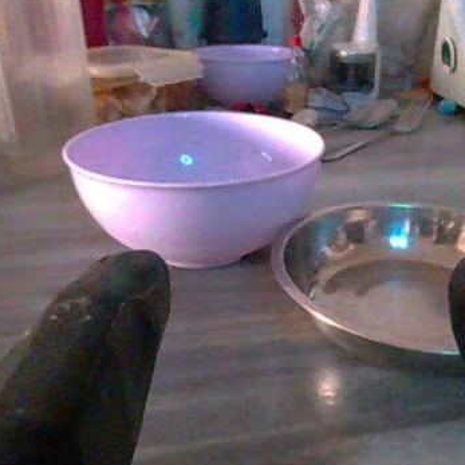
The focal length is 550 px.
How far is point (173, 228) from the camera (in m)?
0.260
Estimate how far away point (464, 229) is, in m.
0.288
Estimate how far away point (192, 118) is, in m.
0.357
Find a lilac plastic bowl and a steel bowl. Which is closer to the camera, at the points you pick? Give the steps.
Lilac plastic bowl: at (198, 188), depth ~ 24.3 cm
Steel bowl: at (369, 266), depth ~ 28.6 cm
Depths: 24.3 < 28.6
Answer: lilac plastic bowl
